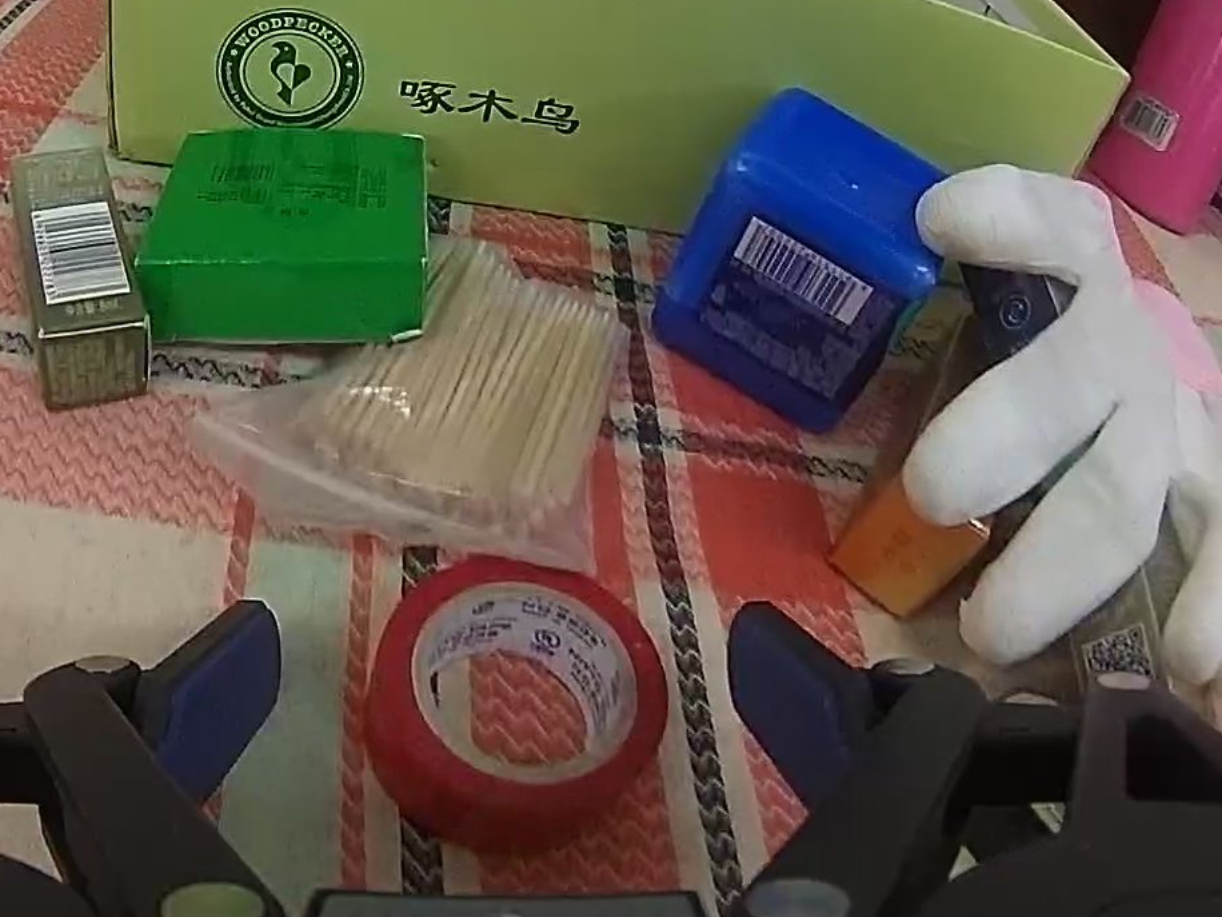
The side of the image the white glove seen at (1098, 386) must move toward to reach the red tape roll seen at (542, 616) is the left.
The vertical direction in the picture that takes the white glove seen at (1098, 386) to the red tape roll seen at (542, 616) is down.
